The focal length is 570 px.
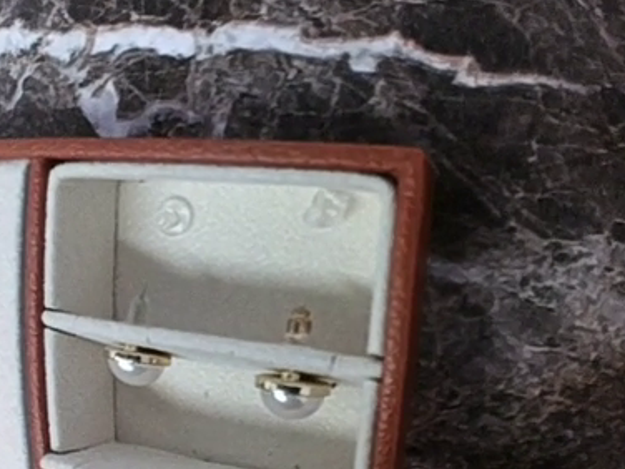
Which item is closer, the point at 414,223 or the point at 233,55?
the point at 414,223

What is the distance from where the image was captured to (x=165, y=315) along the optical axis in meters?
0.095

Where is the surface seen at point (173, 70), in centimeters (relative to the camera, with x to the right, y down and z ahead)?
(-2.6, -3.0, 10.1)

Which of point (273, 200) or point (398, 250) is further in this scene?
point (273, 200)

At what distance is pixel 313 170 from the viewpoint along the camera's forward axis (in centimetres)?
7.2

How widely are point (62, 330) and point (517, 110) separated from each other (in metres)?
0.081

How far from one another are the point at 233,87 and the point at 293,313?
4.1cm

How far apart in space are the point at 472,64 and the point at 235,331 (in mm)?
58

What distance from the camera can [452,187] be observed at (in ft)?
0.292

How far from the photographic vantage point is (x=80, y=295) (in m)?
0.089

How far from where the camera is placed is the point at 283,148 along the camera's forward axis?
0.072 m

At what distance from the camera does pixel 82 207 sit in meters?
0.088

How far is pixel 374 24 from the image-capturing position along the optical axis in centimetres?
9.1

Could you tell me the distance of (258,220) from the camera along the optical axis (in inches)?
3.58

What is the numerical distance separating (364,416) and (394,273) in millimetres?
19

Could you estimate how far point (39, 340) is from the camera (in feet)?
0.277

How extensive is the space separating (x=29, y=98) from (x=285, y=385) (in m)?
0.083

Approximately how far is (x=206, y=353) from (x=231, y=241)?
20 mm

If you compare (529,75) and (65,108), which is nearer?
(529,75)

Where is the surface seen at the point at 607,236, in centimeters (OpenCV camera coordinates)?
(4.7, 0.0, 8.3)

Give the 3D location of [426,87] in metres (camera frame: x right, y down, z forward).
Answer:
(0.018, -0.024, 0.090)
